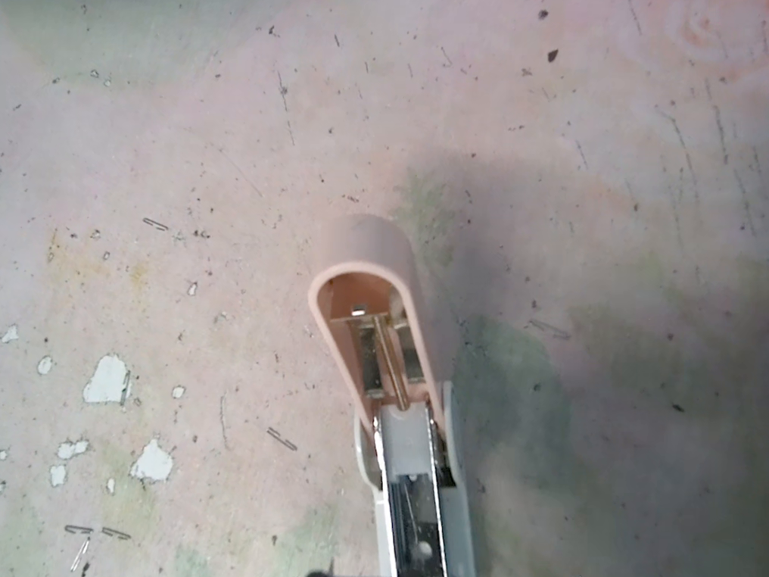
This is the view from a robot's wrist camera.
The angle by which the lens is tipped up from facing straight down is 18 deg.
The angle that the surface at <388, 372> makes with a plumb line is 29 deg.
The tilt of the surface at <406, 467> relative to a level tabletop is 15 deg.
